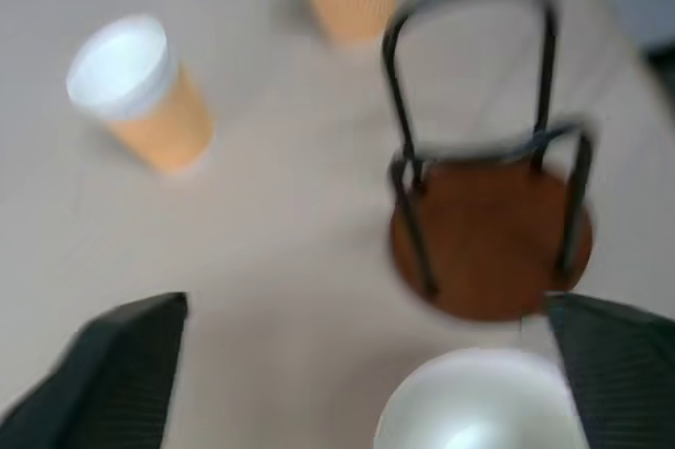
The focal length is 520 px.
In this picture, how far from the camera is the cup seen at (147,115)?
=> Maybe 32.6 cm.
Tell me the width of the cup seen at (147,115) in the real world.
=> My estimate is 6.4 cm.
